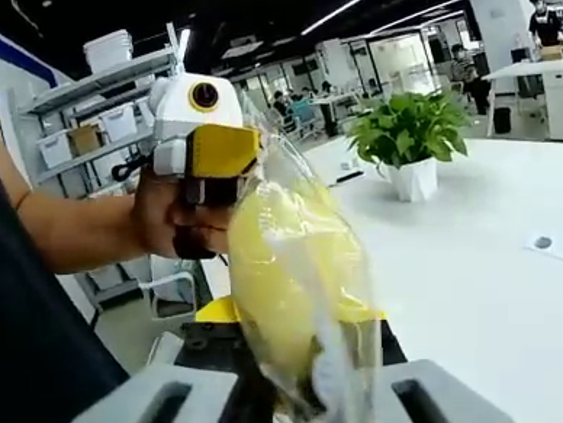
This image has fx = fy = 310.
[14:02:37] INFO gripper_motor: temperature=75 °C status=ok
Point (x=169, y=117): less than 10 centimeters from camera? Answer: no
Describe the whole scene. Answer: In a bright open office, a person's hand holds a white and yellow device next to a clear package with yellow contents. A potted plant with green leaves stands on a large white table. Shelves with bins are on the left, and people are seated in the background.
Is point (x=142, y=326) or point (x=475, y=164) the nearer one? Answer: point (x=475, y=164)
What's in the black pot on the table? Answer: The pot is white, not black, and it holds a leafy green plant.
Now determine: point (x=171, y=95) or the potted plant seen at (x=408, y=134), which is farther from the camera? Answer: potted plant seen at (x=408, y=134)
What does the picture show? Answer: A clear plastic package with something yellow inside is close to the camera, beside a hand holding a white and yellow device in an office.
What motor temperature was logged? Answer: 75 °C
